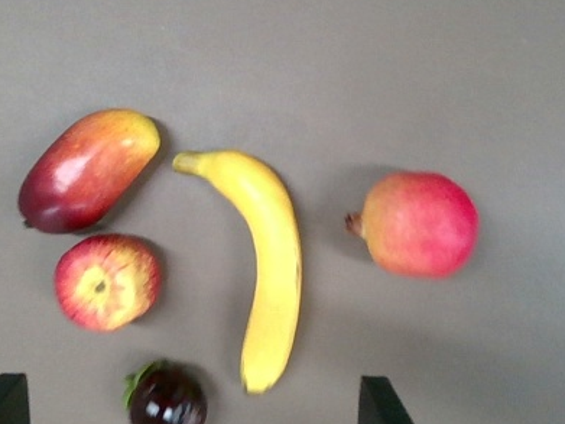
[request] Is the 0.05 m opening of the gripper wide enough for the red-yellow apple?
A) Yes B) No
[reply] B)
[request] For the red-yellow mango to reach the small dark fruit at (168, 404), which vertical direction in the image does it need to move?
A) down B) up
[reply] A)
[request] To get to the yellow banana in this view, which way must the red-yellow mango slide, left or right?
A) right B) left
[reply] A)
